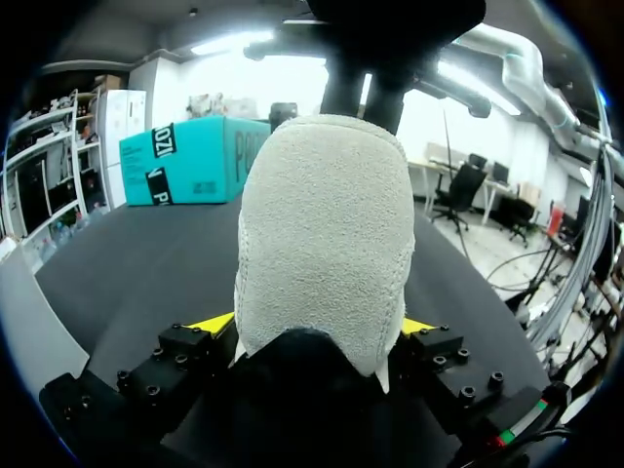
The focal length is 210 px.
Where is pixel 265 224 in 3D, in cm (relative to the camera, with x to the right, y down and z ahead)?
(-1.5, -0.5, 6.4)

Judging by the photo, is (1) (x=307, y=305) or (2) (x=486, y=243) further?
(2) (x=486, y=243)

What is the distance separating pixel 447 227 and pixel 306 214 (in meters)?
2.887

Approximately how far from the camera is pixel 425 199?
3.266 m

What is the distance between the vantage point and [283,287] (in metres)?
0.064

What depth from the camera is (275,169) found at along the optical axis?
0.064m

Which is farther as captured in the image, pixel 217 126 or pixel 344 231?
pixel 217 126

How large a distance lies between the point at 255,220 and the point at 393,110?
0.091 metres

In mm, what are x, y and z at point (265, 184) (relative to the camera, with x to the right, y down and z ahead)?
(-15, -18, 64)

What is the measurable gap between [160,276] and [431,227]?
397mm

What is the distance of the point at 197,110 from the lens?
2.554 m

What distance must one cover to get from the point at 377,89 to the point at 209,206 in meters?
0.330

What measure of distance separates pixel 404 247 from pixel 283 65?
341.0 centimetres

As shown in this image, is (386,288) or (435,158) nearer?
(386,288)

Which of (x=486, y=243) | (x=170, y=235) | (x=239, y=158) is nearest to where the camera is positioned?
(x=170, y=235)

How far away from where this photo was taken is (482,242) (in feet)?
6.805

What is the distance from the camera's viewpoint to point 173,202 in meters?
0.332

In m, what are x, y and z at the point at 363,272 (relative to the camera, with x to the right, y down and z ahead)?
(0.016, 0.010, 0.062)

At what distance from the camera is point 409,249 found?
0.064m

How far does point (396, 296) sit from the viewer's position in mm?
65

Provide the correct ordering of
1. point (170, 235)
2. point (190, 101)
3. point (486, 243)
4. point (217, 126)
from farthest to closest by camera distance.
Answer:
point (190, 101)
point (486, 243)
point (217, 126)
point (170, 235)

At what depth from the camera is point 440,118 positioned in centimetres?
252.0

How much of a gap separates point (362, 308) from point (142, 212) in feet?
1.404
